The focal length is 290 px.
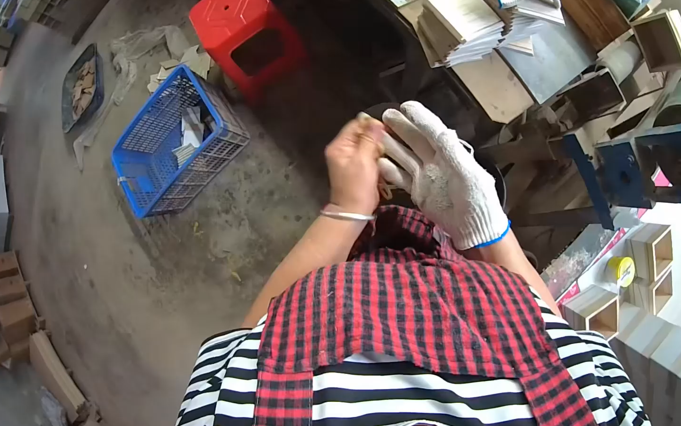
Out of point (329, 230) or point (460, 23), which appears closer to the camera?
point (329, 230)

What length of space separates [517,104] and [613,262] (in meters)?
0.537

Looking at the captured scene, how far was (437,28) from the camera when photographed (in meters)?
0.431

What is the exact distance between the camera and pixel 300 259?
0.332 metres

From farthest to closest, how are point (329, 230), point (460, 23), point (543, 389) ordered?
point (460, 23), point (329, 230), point (543, 389)

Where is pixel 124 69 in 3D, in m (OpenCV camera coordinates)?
(-1.515, -0.961, 1.405)

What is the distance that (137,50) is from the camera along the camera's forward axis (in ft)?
4.548

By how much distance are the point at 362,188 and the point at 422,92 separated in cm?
107.1

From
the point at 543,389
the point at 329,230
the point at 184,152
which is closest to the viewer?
the point at 543,389

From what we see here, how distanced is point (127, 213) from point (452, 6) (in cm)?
188.2

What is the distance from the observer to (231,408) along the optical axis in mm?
152

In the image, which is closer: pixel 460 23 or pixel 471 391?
pixel 471 391

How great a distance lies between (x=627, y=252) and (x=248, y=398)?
3.123ft

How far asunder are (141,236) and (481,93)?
1789 millimetres

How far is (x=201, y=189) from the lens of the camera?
4.513 ft

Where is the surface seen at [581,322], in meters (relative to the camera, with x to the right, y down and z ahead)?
(0.567, 0.271, 0.479)

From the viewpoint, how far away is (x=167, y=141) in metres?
1.361

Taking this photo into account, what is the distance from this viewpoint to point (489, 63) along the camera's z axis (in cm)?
48.4

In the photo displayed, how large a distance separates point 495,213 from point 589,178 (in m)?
0.434

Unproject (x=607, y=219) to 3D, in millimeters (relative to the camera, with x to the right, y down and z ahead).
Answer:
(594, 18, 448)

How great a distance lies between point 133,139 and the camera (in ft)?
3.835

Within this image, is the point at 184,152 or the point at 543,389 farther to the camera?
the point at 184,152

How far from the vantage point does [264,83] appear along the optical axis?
1.191 m
